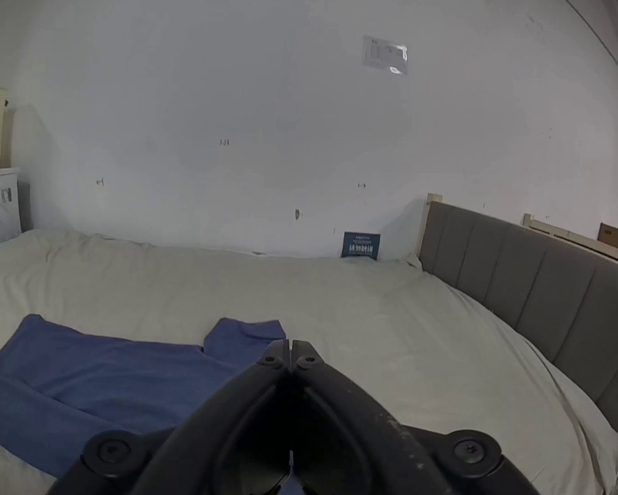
[request] camera to the spot at pixel (x=408, y=209) distance pls
A: 114.6 cm
B: 221.4 cm
C: 428.1 cm
[reply] A
[request] What's the camera depth reading for the spot at pixel (x=372, y=264)?
A: 106.3 cm
B: 233.0 cm
[reply] A
[request] Judging from the image, how far is the spot at pixel (x=408, y=209) from the spot at pixel (x=170, y=292)?
A: 48.7 cm
B: 103.3 cm
[reply] B
[request] What's the camera depth reading for the spot at pixel (x=473, y=177)?
A: 204.2 cm
B: 366.0 cm
C: 656.2 cm
D: 113.9 cm
[reply] D
[request] Checking: how far is the spot at pixel (x=459, y=130) from my camera right now?
A: 10.5 cm
B: 49.1 cm
C: 22.7 cm
D: 106.0 cm
[reply] D
[request] Which object, the spot at pixel (x=503, y=275) or the spot at pixel (x=116, y=267), has more distance to the camera?
A: the spot at pixel (x=116, y=267)
B: the spot at pixel (x=503, y=275)
[reply] A
[request] If I'm looking through this camera, how far away is the spot at pixel (x=170, y=292)?
A: 33.9 cm
B: 18.0 cm
C: 63.9 cm
[reply] C
